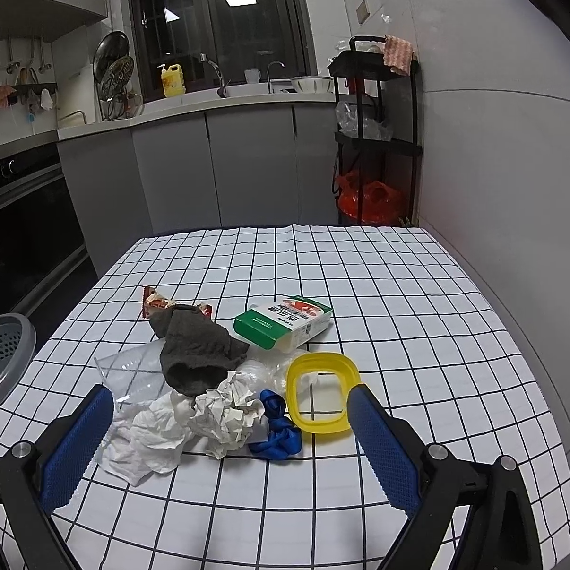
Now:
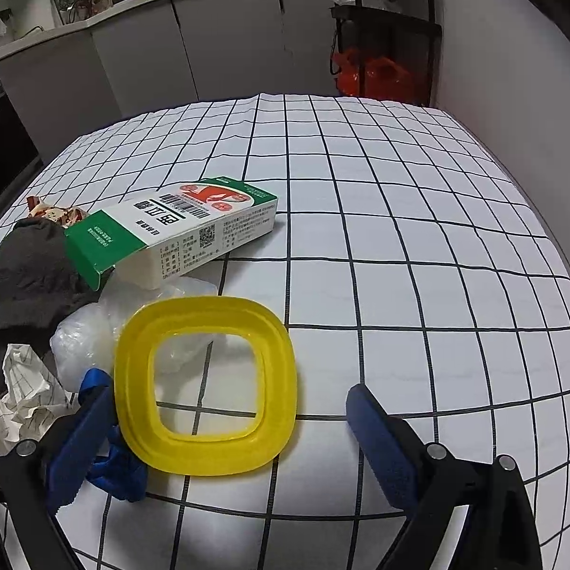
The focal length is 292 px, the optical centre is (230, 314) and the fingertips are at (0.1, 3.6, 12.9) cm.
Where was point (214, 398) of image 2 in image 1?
[318, 407]
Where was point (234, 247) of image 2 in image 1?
[314, 336]
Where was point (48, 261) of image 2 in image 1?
[210, 335]
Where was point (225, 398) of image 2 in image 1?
[323, 406]
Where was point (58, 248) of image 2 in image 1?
[214, 327]
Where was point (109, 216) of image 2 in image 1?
[260, 313]
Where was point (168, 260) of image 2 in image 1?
[295, 339]
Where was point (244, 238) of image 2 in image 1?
[318, 331]
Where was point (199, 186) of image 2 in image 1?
[292, 301]
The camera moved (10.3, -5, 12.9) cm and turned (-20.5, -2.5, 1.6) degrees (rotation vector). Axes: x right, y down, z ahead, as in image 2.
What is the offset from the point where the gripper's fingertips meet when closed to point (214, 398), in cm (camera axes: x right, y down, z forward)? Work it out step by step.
In image 1: (318, 407)
Lens distortion: too large to triangulate
Estimated depth ≈ 13.6 cm
Right of the camera ≈ -0.8 cm
Down from the camera ≈ 4.1 cm
From the fingertips = (right, down, depth) - fingertips = (-0.8, 4.1, 13.6) - (0.1, 3.6, 12.9) = (-0.9, 0.5, 0.7) cm
Would the fingertips close on that exact spot? maybe
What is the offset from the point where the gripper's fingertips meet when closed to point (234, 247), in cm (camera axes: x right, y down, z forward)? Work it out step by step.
In image 1: (314, 336)
Lens distortion: small
With the camera's turn undone = (314, 336) rotated by (20.5, 2.5, -1.6) degrees = (331, 226)
Disparity in x = 331 - 234 = 97 px
Pixels from centre = 331 - 230 = 101 px
Depth = (focal length · move right - pixels from centre · move ahead) / disparity = (292 · 10.3 - 101 · 12.9) / 97 = (3007.6 - 1302.9) / 97 = 1704.7 / 97 = 17.6 cm
Right of the camera = (x - centre x) · depth / focal length = (234 - 230) · 17.6 / 292 = 0.2 cm
Down from the camera = (y - centre y) · depth / focal length = (247 - 314) · 17.6 / 292 = -4.0 cm
From the fingertips = (right, down, depth) - fingertips = (0.2, -4.0, 17.6) - (0.1, 3.6, 12.9) = (0.1, -7.6, 4.7) cm
Would the fingertips close on that exact spot? no
